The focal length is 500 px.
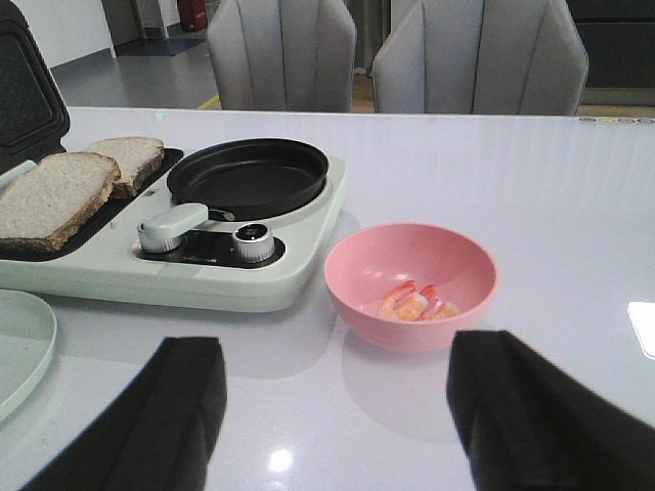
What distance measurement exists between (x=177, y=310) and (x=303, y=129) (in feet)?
1.561

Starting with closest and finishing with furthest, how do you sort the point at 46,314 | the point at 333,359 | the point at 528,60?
the point at 333,359 → the point at 46,314 → the point at 528,60

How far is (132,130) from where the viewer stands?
0.884 metres

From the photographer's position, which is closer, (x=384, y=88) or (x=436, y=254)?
(x=436, y=254)

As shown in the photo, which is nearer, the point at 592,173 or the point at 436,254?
the point at 436,254

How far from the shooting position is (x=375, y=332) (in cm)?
35.5

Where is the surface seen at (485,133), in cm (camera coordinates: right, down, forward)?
(25.0, -15.6, 78.7)

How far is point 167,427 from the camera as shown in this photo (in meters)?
0.082

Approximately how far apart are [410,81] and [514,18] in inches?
10.59

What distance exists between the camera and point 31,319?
435 mm

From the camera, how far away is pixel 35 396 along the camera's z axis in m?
0.373

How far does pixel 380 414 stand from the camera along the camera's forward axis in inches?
13.69

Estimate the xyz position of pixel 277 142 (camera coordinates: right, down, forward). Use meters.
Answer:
(-0.054, -0.105, 0.583)

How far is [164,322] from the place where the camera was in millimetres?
439

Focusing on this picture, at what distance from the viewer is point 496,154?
0.713 metres

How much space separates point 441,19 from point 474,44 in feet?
0.330

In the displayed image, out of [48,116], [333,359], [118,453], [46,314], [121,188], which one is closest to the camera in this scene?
[118,453]

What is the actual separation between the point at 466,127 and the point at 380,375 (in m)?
0.549

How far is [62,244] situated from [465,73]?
108.8 cm

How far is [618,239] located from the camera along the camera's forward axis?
0.516 meters

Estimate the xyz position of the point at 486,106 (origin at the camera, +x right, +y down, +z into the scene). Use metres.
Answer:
(0.405, -0.317, 1.268)

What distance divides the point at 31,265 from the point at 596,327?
1.535 feet
